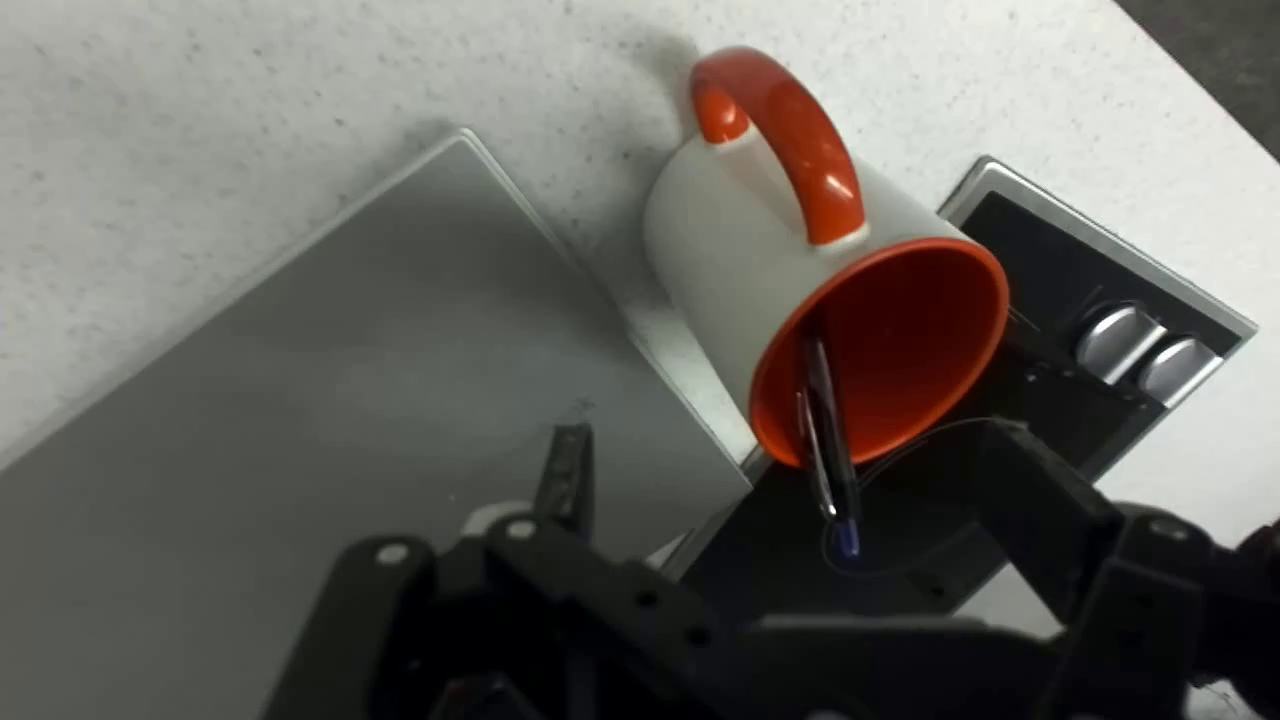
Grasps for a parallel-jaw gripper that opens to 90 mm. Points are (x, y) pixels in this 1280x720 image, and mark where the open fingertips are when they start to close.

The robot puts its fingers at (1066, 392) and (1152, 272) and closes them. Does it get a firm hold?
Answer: Yes

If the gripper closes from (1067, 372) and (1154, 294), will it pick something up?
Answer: Yes

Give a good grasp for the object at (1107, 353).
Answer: [[1062, 376], [1156, 285]]

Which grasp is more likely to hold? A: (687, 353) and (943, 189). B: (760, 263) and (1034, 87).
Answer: A

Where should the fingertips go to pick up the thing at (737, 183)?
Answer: [[695, 374], [931, 180]]

